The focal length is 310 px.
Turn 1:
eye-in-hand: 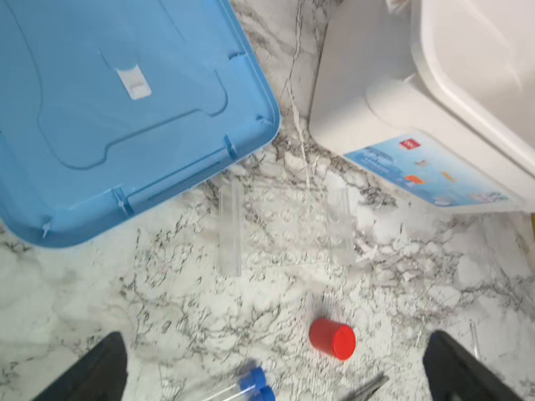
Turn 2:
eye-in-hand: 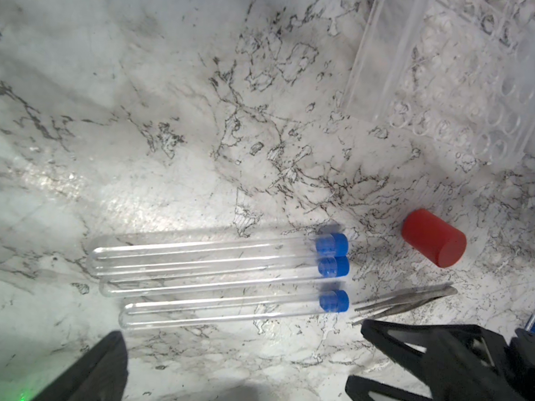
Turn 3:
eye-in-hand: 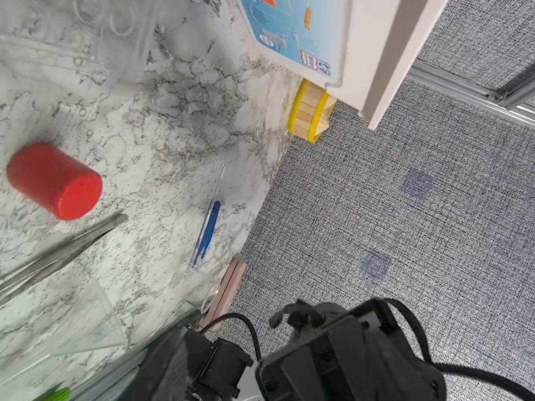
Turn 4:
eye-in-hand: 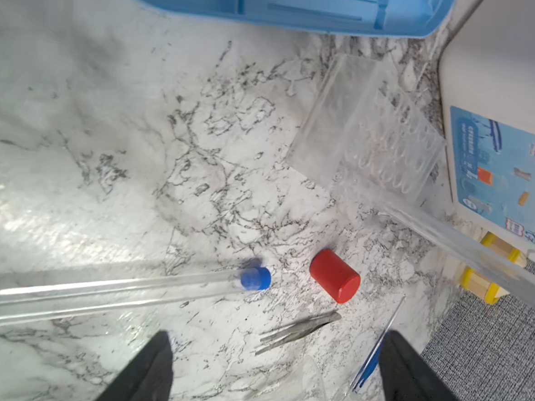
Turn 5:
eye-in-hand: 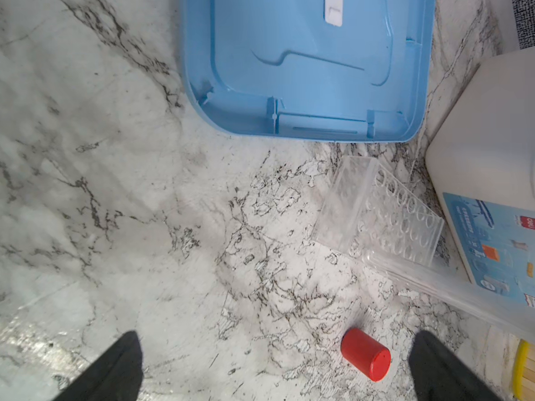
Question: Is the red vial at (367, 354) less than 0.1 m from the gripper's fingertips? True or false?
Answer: False.

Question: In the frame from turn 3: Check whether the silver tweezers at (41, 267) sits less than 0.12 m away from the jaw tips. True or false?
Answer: False.

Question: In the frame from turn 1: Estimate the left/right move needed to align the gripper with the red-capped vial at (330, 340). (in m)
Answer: 0.055 m to the right.

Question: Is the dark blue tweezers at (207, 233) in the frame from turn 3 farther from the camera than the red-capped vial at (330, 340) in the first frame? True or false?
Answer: True.

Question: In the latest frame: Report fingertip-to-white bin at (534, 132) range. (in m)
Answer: 0.297 m.

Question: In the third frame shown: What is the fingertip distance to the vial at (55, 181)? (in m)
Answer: 0.139 m.

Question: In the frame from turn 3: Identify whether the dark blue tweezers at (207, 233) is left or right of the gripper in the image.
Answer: Left.

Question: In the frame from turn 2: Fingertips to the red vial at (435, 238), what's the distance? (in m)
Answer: 0.175 m.

